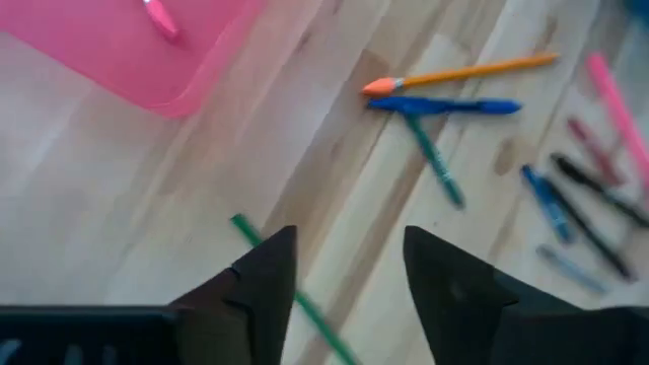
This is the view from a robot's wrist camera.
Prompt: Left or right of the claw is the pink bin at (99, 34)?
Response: The pink bin at (99, 34)? left.

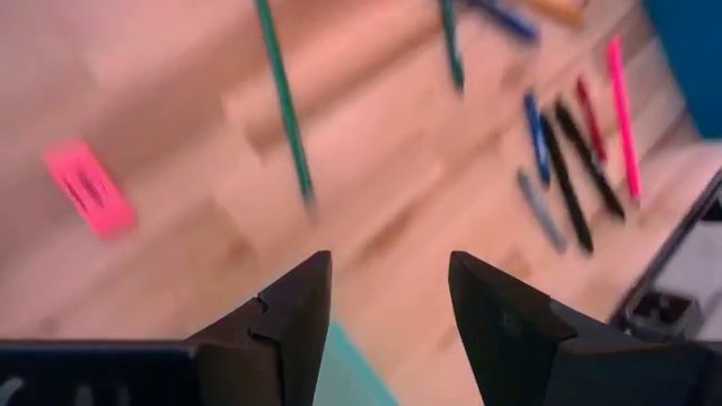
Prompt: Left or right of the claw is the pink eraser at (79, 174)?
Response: The pink eraser at (79, 174)? left.

